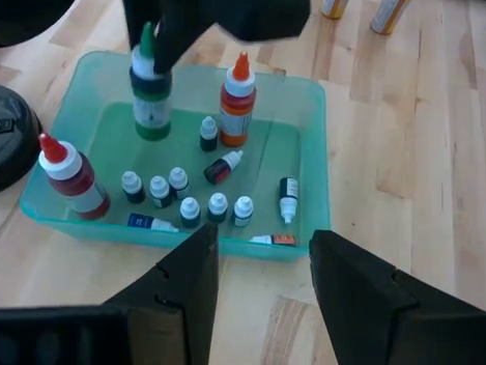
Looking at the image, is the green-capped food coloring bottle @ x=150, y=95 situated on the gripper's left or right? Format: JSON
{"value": "left"}
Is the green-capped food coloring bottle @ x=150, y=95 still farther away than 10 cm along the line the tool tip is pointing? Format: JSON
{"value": true}
